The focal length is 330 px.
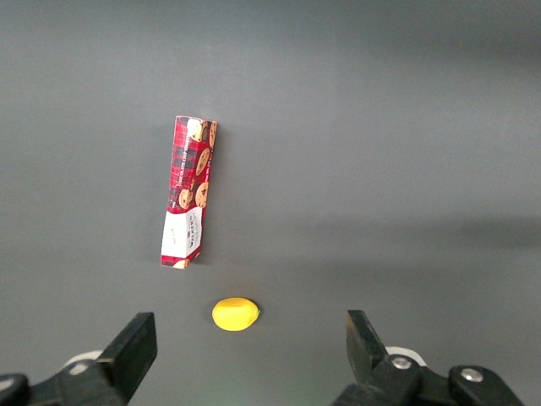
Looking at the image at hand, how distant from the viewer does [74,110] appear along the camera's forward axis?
1.737ft

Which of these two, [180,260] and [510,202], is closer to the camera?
[180,260]

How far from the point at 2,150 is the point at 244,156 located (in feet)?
1.194

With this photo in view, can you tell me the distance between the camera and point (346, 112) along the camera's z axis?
53.6cm

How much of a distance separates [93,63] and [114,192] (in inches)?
8.12

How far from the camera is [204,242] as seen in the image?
0.583 metres

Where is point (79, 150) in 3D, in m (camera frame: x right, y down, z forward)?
(-0.321, -0.094, 0.542)

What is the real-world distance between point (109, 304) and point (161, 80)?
410 mm

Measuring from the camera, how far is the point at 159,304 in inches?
24.07

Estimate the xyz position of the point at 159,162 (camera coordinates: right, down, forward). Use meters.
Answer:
(-0.190, -0.075, 0.547)

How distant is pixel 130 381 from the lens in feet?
0.382

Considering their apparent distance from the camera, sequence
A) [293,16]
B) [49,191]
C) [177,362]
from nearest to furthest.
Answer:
[293,16] → [49,191] → [177,362]

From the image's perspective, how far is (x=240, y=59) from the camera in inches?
20.36

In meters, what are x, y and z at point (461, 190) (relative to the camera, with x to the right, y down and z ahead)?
(0.327, -0.029, 0.567)

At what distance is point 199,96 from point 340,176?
26.8 cm

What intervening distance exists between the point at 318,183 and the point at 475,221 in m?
0.290

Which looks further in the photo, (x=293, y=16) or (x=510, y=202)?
(x=510, y=202)

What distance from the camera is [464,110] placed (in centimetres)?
53.8

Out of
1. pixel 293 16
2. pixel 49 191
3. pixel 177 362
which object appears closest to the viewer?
pixel 293 16

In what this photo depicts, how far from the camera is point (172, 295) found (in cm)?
59.9

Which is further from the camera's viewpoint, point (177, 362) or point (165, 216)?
point (177, 362)

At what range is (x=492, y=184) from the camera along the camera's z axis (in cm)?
56.7

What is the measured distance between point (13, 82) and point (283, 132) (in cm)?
43.9
